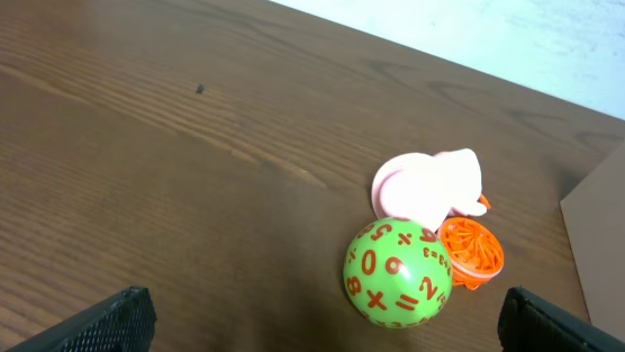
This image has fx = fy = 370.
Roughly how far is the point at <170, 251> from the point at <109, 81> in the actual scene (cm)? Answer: 20.6 cm
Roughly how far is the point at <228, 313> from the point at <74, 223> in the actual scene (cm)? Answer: 12.1 cm
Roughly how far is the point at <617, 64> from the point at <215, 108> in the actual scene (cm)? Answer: 55.7 cm
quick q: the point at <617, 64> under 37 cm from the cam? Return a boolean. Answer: false
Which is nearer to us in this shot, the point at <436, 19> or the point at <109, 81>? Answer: the point at <109, 81>
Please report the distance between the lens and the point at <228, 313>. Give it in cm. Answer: 22.2 cm
